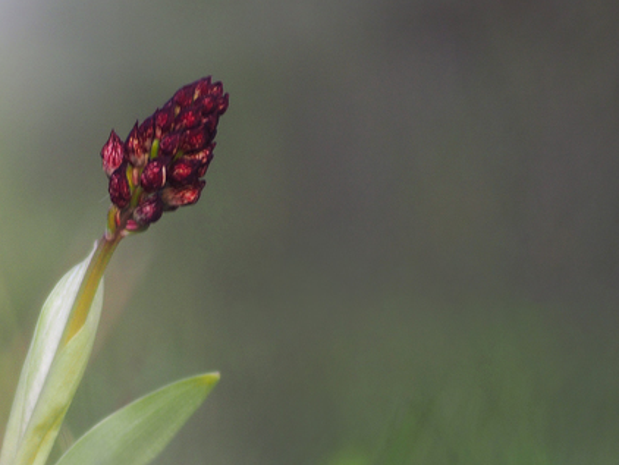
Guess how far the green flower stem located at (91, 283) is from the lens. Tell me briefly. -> It's roughly 256 millimeters from the lens.
